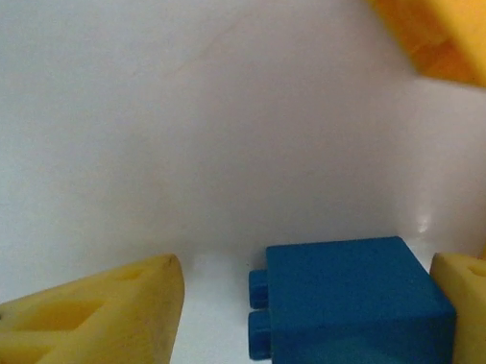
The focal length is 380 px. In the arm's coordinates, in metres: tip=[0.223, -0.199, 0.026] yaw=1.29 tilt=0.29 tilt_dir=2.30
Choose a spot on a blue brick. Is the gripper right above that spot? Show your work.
Blue brick: at (352, 297)
Spot straight below the gripper: (305, 273)
Error right in the image ≈ 0.008 m
Error up in the image ≈ 0.002 m
Image right, in the arm's axes = (cos(yaw), sin(yaw)) = (cos(1.29), sin(1.29)) = (0.277, 0.961)
Image up, in the arm's axes = (-sin(yaw), cos(yaw)) = (-0.961, 0.277)
Move = error right × image right + error up × image up = 0.008 × (0.277, 0.961) + 0.002 × (-0.961, 0.277) = (0.000, 0.008) m
New position = tip + move = (0.223, -0.199) + (0.000, 0.008) = (0.223, -0.191) m
Distance to move = √(0.000² + 0.008²) = 0.008 m
Lined up (within 0.02 m)? 0.008 < 0.02, so yes
